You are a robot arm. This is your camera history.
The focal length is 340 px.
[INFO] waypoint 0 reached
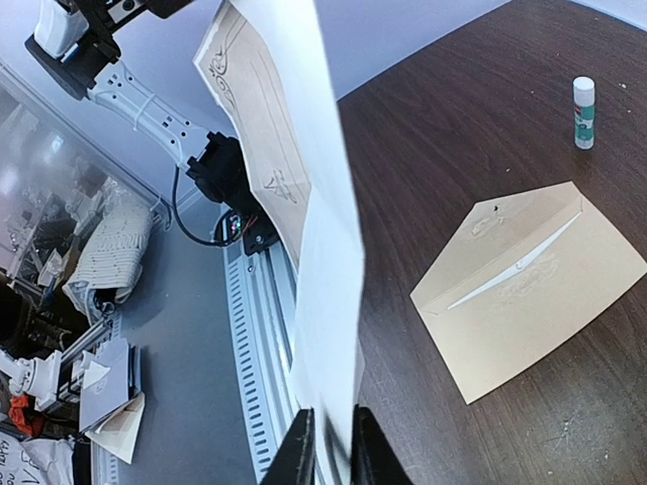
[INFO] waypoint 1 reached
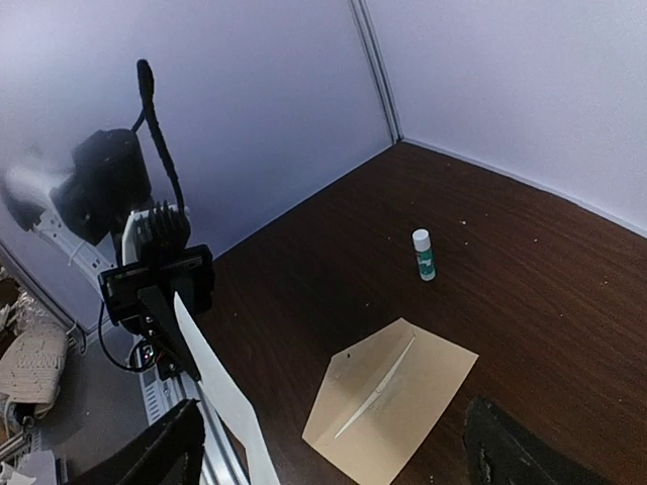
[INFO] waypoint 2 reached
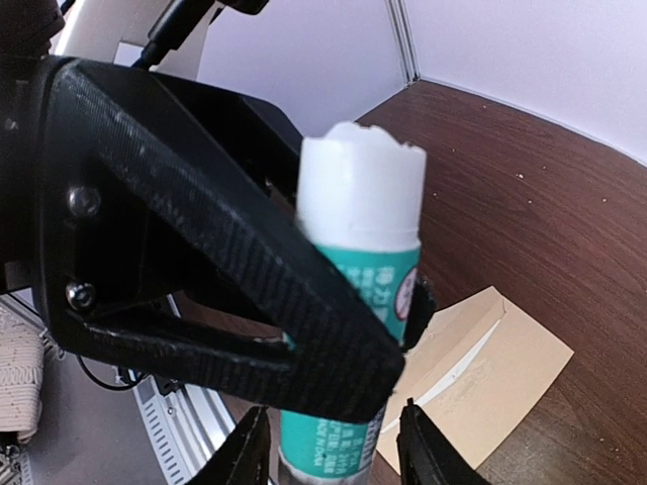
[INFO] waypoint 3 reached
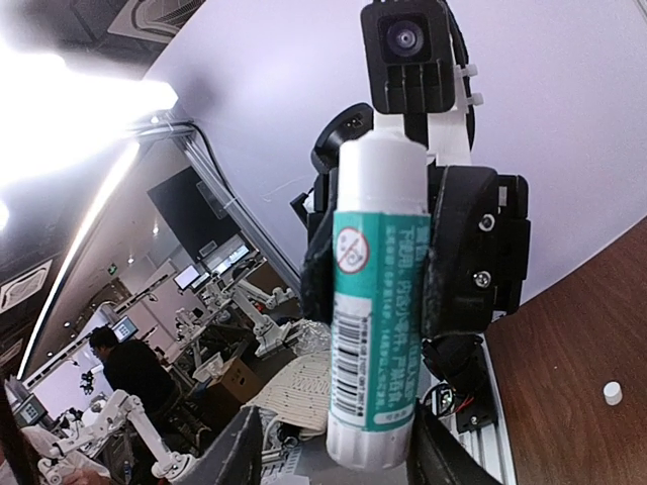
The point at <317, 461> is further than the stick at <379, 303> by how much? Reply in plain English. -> About 54 centimeters.
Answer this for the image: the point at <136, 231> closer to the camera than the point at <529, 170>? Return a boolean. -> false
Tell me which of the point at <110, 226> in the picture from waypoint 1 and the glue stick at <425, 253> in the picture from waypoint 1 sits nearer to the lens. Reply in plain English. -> The point at <110, 226> in the picture from waypoint 1, I think.
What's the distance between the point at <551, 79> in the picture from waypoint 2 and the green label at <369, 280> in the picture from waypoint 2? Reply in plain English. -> roughly 66 centimeters
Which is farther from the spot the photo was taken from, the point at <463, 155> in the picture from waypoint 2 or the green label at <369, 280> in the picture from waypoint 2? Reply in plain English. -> The point at <463, 155> in the picture from waypoint 2, I'd say.
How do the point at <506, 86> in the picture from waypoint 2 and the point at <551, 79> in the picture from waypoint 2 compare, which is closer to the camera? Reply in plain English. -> The closer one is the point at <551, 79> in the picture from waypoint 2.
